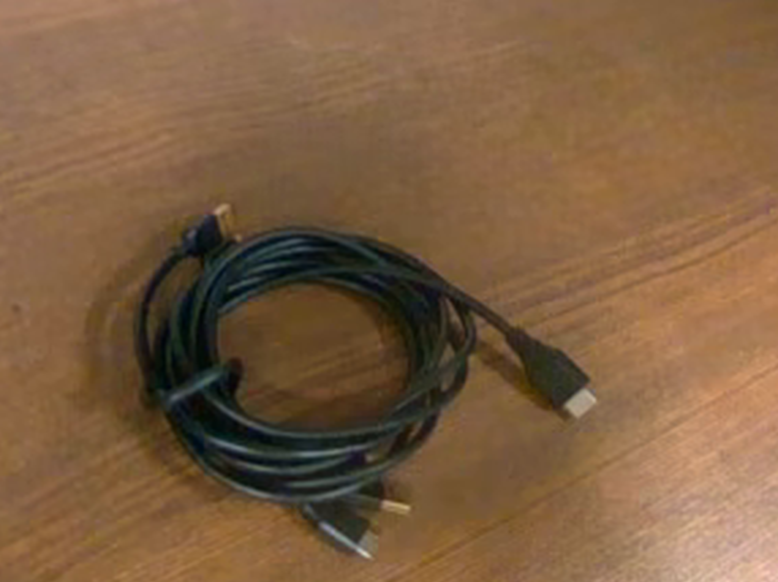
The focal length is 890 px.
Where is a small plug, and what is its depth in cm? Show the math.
Pixel: (556, 373)
Endpoints: (512, 334), (587, 409)
Apparent span = √((587 − 512)² + (409 − 334)²) = 106 px
Physical span ≈ 5.2 cm
Depth = focal length × physical span / apparent span = 890 × 5.2 / 106 = 43.7 cm
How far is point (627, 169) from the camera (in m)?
0.523
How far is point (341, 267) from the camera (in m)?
0.424
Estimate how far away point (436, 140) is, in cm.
49.7
